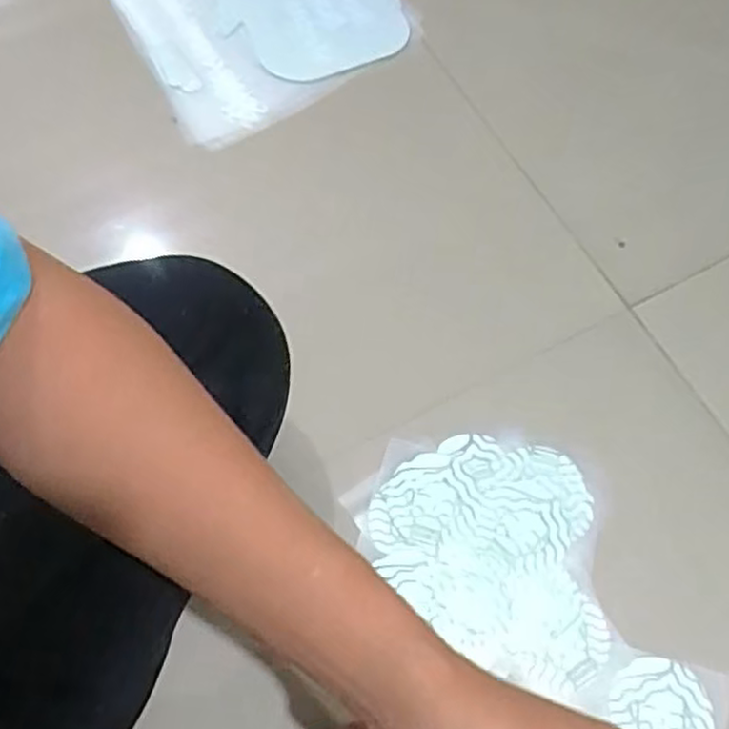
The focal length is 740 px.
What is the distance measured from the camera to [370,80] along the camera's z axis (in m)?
0.709

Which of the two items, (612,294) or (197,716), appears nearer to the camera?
(197,716)

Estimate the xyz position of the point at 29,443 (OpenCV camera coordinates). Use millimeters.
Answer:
(-149, 35, 320)

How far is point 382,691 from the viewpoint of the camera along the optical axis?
29.7 centimetres

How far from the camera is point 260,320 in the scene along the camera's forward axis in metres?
0.459

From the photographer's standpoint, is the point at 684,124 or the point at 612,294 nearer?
the point at 612,294

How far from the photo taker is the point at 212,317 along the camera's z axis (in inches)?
18.13

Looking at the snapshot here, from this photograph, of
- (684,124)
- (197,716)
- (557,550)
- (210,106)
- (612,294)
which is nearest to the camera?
(197,716)

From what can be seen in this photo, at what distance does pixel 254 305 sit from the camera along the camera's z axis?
45.7 centimetres

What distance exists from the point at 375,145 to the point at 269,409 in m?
0.307

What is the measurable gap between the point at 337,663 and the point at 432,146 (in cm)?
48.2

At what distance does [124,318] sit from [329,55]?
1.485 ft

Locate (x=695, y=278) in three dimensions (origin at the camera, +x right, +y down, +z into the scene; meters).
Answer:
(0.274, -0.070, 0.624)

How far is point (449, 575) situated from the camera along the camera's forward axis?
514 mm

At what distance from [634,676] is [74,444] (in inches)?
15.54

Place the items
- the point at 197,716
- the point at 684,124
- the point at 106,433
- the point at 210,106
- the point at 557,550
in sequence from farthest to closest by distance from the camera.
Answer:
the point at 684,124, the point at 210,106, the point at 557,550, the point at 197,716, the point at 106,433

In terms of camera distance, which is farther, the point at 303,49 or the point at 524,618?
the point at 303,49

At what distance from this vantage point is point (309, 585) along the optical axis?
1.001 feet

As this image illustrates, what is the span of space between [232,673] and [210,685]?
0.017m

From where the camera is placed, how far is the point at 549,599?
1.658 feet

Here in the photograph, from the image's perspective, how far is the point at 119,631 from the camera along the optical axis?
1.342 ft

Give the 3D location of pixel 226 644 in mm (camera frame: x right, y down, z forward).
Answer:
(-93, 188, 483)

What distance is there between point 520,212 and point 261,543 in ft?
1.340
